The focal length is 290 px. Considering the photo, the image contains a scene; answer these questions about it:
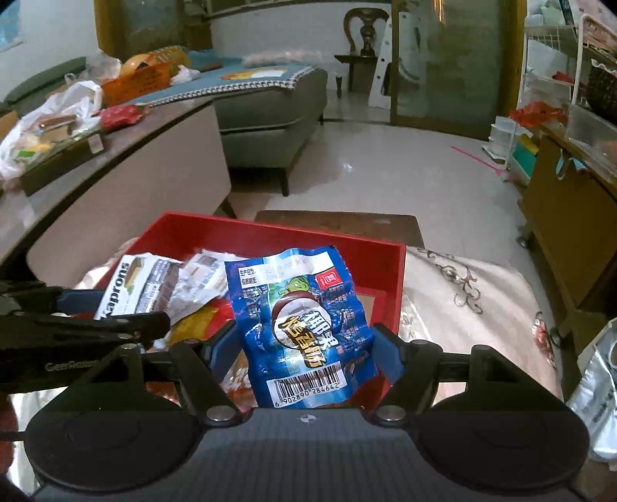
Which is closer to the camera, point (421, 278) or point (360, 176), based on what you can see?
point (421, 278)

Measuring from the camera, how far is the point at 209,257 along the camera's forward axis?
0.34 metres

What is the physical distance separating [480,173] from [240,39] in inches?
110.18

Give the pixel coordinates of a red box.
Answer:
[393, 270]

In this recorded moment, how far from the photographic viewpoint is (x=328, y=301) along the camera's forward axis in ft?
0.46

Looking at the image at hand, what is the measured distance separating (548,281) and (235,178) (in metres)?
1.18

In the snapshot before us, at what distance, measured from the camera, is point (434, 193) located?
3.278 ft

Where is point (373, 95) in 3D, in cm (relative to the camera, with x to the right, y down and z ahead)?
(50.9, -128.7, 191.9)

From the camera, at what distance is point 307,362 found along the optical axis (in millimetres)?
126

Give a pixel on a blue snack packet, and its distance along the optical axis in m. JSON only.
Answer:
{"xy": [305, 324], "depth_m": 0.133}

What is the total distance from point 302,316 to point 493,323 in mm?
252

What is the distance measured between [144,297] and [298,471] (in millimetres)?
183

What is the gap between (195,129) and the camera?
0.60m

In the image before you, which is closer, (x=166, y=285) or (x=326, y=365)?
(x=326, y=365)

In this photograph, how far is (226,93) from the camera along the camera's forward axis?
0.71m

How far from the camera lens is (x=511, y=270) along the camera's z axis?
1.087 ft

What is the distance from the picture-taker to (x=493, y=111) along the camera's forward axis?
4.378 ft

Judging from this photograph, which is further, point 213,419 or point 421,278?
point 421,278

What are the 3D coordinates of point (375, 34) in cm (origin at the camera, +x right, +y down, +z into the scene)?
(64.4, -217.3, 207.4)
